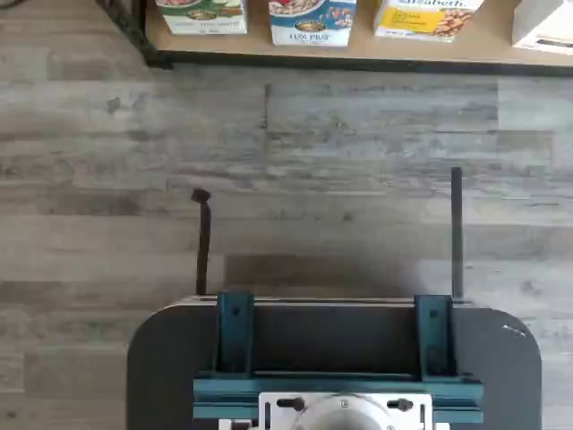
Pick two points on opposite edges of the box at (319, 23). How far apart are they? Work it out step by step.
Real span ≈ 12.5 cm
Opposite edges: (270, 23), (353, 23)
Span in the image = 353 - 270 = 83 px
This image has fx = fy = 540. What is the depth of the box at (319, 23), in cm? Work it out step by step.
Depth = focal length * real span / span in the image = 540 * 12.5 / 83 = 81.3 cm
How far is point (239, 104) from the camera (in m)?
0.993
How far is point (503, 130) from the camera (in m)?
0.982
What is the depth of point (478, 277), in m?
0.979
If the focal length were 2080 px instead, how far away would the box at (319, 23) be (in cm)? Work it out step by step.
Depth = focal length * real span / span in the image = 2080 * 12.5 / 83 = 313.3 cm
